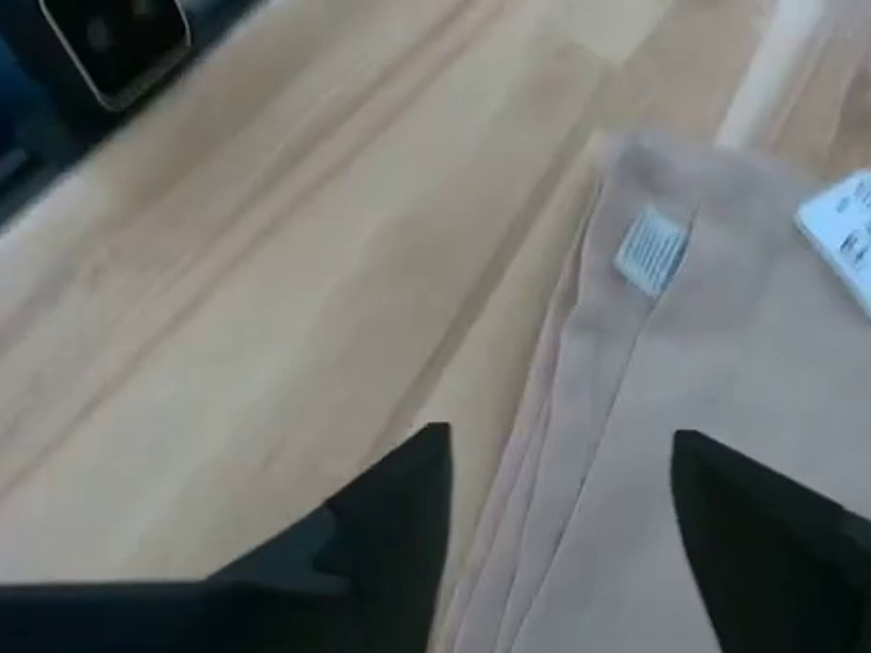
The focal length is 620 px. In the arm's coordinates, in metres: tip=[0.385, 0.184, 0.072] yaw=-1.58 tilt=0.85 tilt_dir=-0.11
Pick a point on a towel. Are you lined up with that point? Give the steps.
Towel: at (747, 359)
Going straight down, the gripper lands at: (514, 534)
Offset right in the picture ~ 0.079 m
Offset up in the picture ~ 0.058 m
Picture right, in the arm's axes = (cos(yaw), sin(yaw)) = (cos(-1.58), sin(-1.58)) = (-0.009, -1.000)
Picture up, in the arm's axes = (-sin(yaw), cos(yaw)) = (1.000, -0.009)
Move = offset right * picture right + offset up * picture up = 0.079 * (-0.009, -1.000) + 0.058 * (1.000, -0.009) = (0.057, -0.080) m
Goal = tip + move = (0.385, 0.184) + (0.057, -0.080) = (0.442, 0.104) m
Length of the move = sqrt(0.057**2 + (-0.080)**2) = 0.098 m
Lined up (within 0.02 m)? 0.098 >= 0.02, so no
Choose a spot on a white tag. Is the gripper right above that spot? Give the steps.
White tag: at (862, 228)
Going straight down, the gripper lands at: (514, 534)
Offset right in the picture ~ 0.131 m
Offset up in the picture ~ 0.111 m
Picture right, in the arm's axes = (cos(yaw), sin(yaw)) = (cos(-1.58), sin(-1.58)) = (-0.009, -1.000)
Picture up, in the arm's axes = (-sin(yaw), cos(yaw)) = (1.000, -0.009)
Move = offset right * picture right + offset up * picture up = 0.131 * (-0.009, -1.000) + 0.111 * (1.000, -0.009) = (0.110, -0.132) m
Goal = tip + move = (0.385, 0.184) + (0.110, -0.132) = (0.495, 0.052) m
Length of the move = sqrt(0.110**2 + (-0.132)**2) = 0.172 m
Lined up (within 0.02 m)? 0.172 >= 0.02, so no
